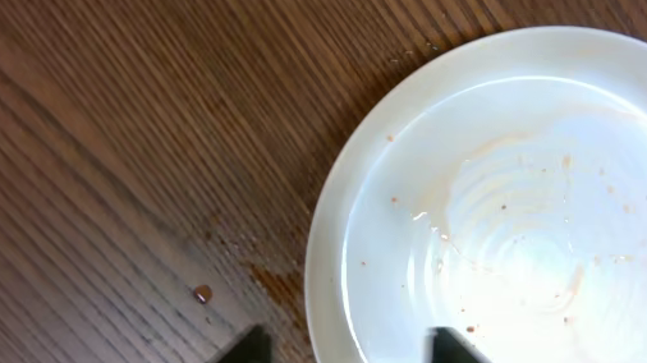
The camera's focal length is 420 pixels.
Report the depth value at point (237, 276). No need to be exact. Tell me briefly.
From the viewpoint of this photo, point (237, 276) is 18cm away.
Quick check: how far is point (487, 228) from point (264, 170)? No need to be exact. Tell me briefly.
Taking depth into account, point (487, 228) and point (264, 170) are 10cm apart.
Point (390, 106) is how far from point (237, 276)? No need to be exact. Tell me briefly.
Point (237, 276) and point (390, 106) are 9cm apart.
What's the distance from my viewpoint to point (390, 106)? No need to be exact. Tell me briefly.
The depth of point (390, 106) is 15cm.
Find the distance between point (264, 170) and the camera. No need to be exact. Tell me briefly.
From the lens, point (264, 170) is about 17cm away.
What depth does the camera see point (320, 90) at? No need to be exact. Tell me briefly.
The distance from the camera to point (320, 90) is 17cm.
